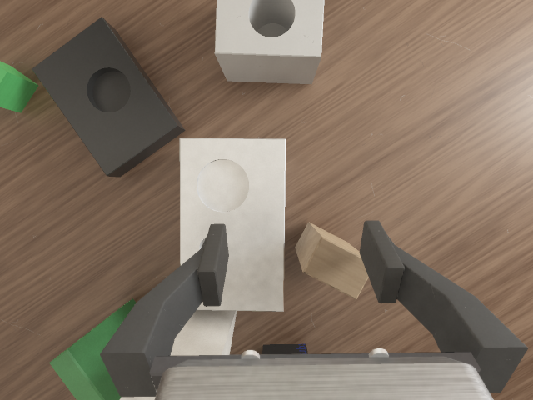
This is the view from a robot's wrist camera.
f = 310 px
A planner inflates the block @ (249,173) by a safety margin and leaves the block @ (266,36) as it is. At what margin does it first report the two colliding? 2 inches.
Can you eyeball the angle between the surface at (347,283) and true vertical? 90 degrees.
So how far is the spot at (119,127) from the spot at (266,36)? 5 inches.
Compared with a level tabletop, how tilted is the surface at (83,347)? 90 degrees.
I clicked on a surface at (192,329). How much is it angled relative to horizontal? 90 degrees.
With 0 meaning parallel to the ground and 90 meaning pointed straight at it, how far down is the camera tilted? 87 degrees.
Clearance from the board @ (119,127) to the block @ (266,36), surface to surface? 2 inches.
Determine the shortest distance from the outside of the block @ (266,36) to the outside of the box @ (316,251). 4 inches.
